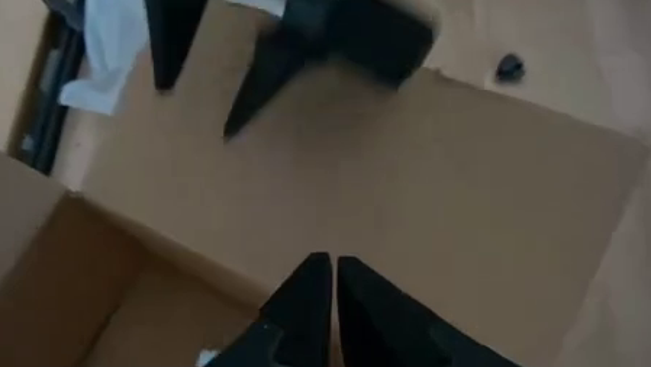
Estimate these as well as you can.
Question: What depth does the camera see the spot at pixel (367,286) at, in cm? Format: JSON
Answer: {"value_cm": 8.7}

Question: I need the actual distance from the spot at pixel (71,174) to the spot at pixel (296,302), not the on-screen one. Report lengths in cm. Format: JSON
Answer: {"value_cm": 51.1}

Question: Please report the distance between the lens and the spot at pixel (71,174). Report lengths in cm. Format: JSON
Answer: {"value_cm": 50.5}

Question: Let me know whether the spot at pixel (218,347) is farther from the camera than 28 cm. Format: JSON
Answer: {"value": true}

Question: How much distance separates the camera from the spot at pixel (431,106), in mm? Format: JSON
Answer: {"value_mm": 237}

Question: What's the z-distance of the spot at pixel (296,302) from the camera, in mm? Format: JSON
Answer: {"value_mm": 77}

